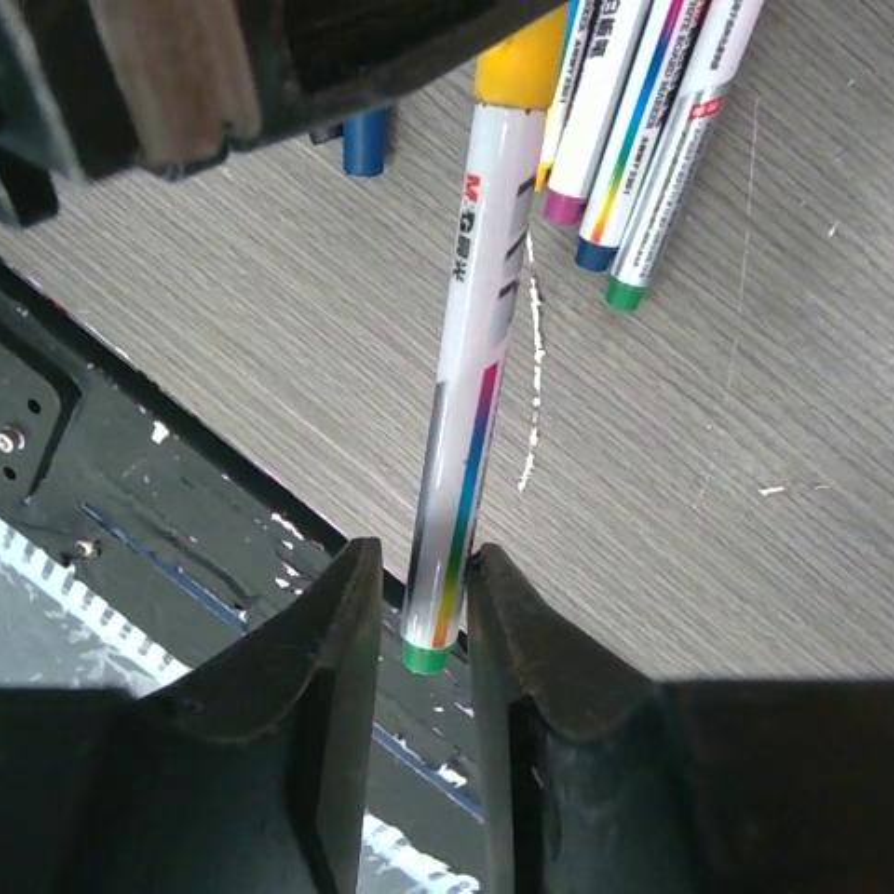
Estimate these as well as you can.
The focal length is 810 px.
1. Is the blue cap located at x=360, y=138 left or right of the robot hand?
left
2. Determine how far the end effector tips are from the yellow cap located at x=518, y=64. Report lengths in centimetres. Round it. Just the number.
8
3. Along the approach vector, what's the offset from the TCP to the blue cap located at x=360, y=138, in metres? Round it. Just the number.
0.11
